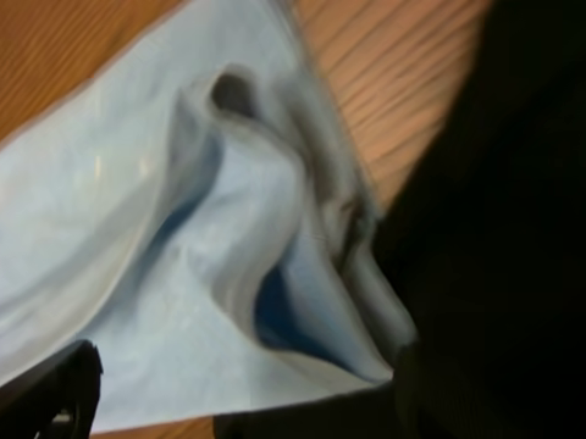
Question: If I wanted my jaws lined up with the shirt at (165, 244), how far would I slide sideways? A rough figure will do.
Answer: Something like 4 cm to the left.

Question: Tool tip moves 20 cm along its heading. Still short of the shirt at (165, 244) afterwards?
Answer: No

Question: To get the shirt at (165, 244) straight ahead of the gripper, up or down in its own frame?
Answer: It's down.

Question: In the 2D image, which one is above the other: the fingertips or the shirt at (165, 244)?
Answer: In the 2D image, the shirt at (165, 244) is above the fingertips.

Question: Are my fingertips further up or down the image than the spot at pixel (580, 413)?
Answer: The fingertips are further up in the image.

